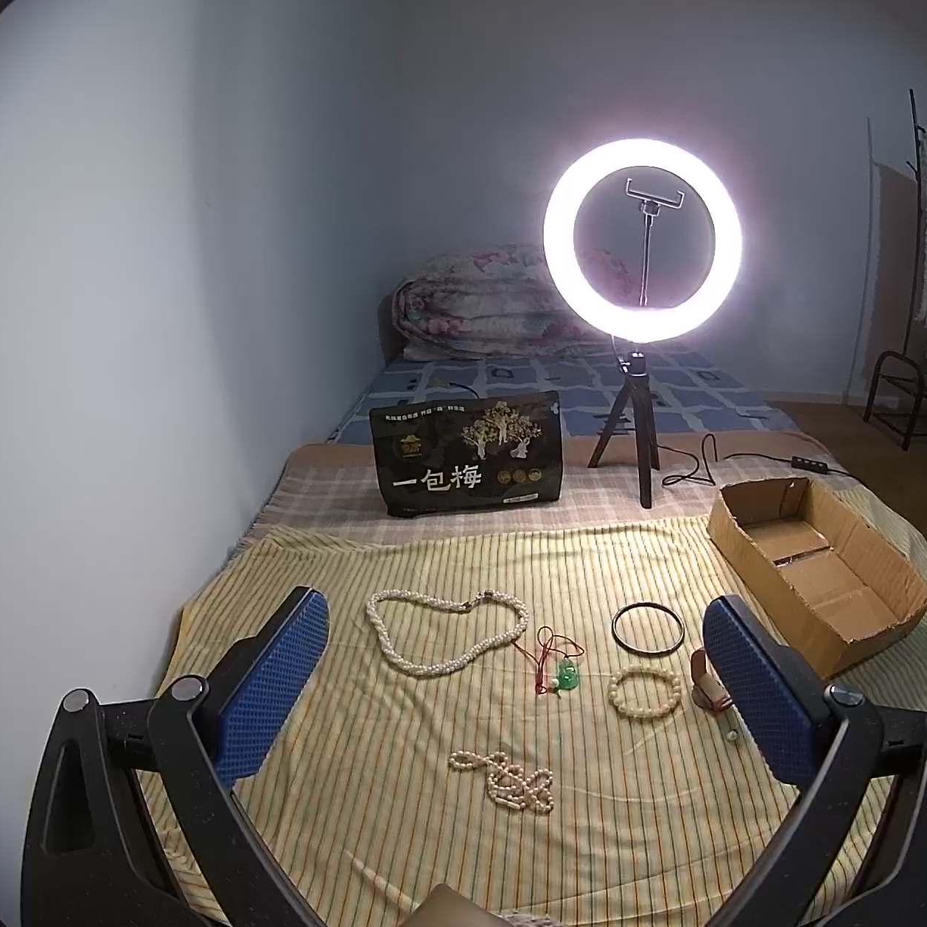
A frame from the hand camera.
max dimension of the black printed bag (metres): 0.240
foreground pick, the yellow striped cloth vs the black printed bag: yellow striped cloth
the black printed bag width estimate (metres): 0.144
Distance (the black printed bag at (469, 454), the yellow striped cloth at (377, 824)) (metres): 0.430
